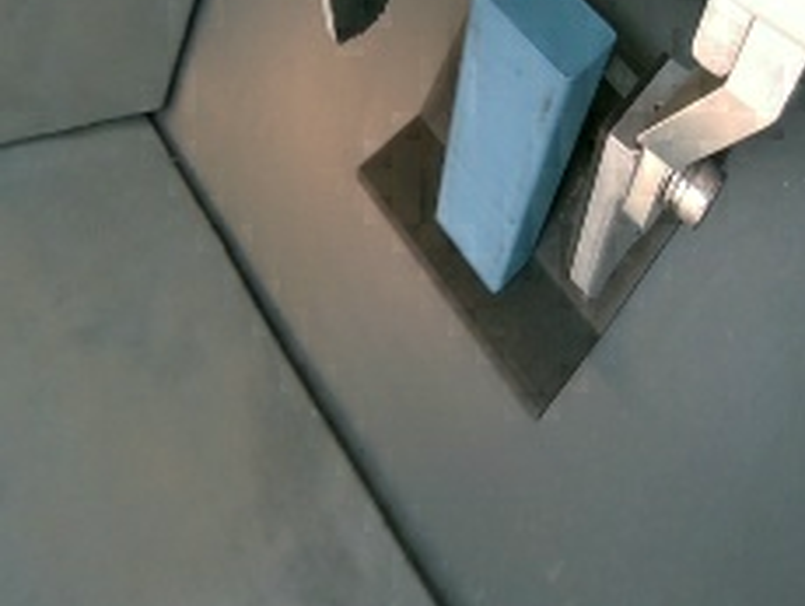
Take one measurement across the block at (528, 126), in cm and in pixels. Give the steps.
True span ≈ 4.2 cm
Edge pixels: (458, 98), (572, 143)
Span in the image = √((572 - 458)² + (143 - 98)²) = 123 px
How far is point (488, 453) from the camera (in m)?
0.280
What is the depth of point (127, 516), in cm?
30.7
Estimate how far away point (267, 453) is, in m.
0.320
